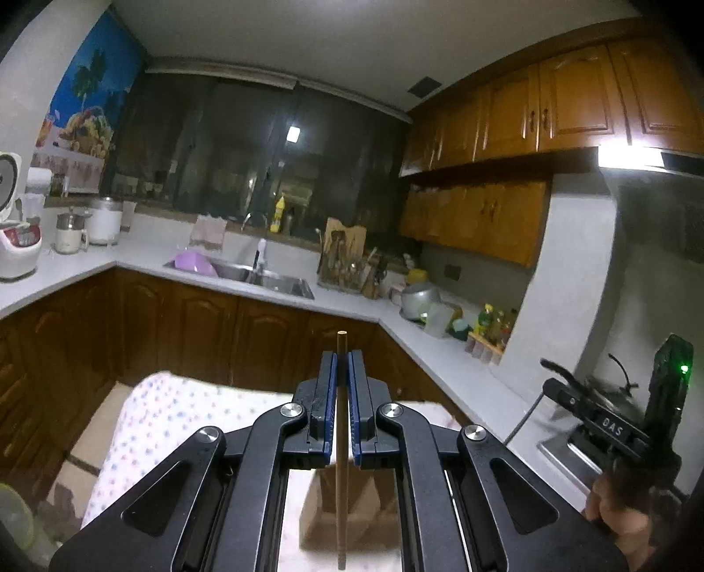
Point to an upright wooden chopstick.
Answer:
(341, 484)

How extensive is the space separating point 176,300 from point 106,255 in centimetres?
48.6

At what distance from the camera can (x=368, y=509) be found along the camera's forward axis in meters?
0.249

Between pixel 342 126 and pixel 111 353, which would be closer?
pixel 111 353

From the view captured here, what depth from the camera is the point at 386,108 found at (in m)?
1.766

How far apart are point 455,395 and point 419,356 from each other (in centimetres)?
26.2

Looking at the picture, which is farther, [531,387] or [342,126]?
[342,126]

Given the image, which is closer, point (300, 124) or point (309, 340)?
point (309, 340)

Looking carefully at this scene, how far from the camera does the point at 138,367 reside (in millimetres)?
1162

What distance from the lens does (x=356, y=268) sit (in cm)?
171.0

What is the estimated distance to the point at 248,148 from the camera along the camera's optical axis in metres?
1.686

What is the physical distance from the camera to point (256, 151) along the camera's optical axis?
5.588 feet

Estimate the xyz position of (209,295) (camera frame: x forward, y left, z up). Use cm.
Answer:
(117.8, 61.0, -3.0)

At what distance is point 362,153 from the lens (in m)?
1.875

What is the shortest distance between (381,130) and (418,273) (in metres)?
1.148

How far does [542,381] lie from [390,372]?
66.9 centimetres

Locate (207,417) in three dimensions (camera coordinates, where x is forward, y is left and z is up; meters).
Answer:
(0.456, 0.264, -0.257)

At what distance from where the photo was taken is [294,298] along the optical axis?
1.319 metres
